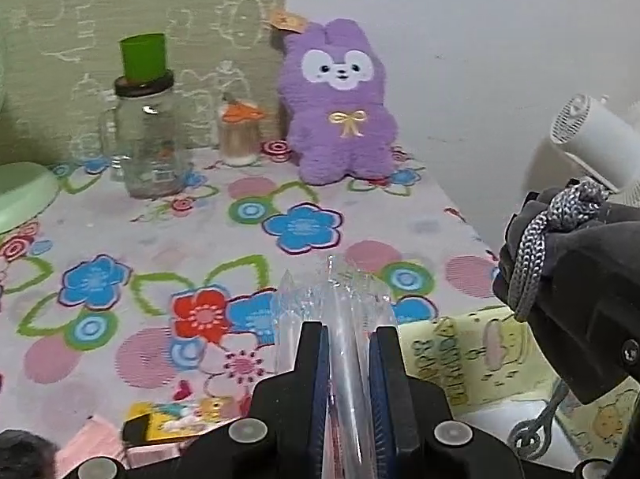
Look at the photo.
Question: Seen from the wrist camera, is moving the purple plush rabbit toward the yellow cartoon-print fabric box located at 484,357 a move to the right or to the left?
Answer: right

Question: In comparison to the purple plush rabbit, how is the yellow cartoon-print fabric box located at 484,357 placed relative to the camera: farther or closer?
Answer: closer

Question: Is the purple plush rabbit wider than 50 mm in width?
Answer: yep

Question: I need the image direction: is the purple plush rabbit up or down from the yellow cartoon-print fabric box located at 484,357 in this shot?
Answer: up

